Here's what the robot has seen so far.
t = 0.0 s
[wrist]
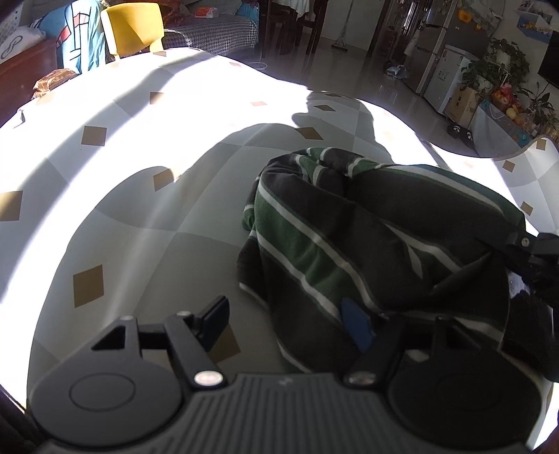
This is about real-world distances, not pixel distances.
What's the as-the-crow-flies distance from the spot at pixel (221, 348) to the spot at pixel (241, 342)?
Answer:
About 1.8 centimetres.
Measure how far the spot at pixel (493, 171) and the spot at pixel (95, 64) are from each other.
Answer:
About 122.4 centimetres.
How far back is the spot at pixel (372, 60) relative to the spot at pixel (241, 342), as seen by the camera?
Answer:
About 311.6 centimetres.
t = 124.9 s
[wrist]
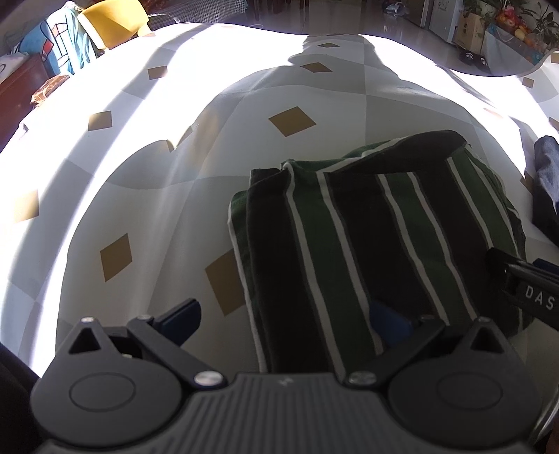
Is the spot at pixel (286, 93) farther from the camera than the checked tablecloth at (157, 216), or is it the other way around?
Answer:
The spot at pixel (286, 93).
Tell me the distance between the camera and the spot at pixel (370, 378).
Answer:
About 6.1 centimetres.
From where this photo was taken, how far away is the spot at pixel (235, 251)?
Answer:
About 18.3 centimetres.
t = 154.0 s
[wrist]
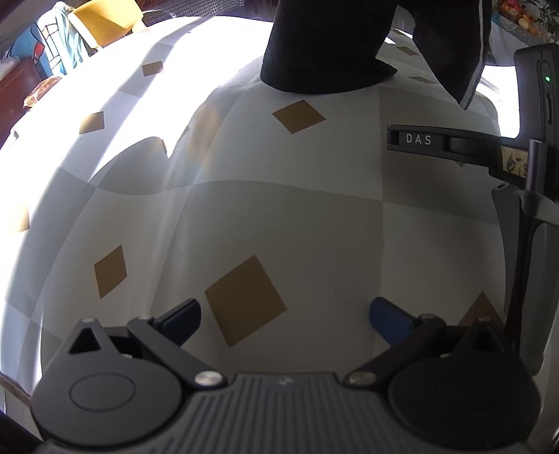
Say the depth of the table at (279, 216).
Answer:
About 18.6 centimetres.
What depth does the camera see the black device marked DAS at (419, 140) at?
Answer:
About 14.4 centimetres.
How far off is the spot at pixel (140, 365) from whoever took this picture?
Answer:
About 6.3 centimetres.
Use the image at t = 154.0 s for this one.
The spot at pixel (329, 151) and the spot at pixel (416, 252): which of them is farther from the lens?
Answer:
The spot at pixel (329, 151).
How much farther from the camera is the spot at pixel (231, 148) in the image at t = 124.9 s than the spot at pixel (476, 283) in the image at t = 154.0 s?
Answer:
11.0 centimetres.
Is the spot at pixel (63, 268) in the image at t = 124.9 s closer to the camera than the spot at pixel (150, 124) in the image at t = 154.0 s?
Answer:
Yes.
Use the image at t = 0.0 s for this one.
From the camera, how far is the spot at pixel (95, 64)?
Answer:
About 41.2 centimetres.
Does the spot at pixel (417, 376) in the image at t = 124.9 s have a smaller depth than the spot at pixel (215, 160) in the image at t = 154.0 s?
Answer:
Yes.
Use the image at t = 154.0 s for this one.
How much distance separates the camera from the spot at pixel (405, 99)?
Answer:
About 25.3 centimetres.
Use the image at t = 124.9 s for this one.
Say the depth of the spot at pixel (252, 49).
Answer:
About 51.8 centimetres.
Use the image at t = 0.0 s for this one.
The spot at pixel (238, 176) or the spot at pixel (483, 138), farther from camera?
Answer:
The spot at pixel (483, 138).
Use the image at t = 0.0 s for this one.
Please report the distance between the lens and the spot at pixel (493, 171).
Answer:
About 64.4 centimetres.
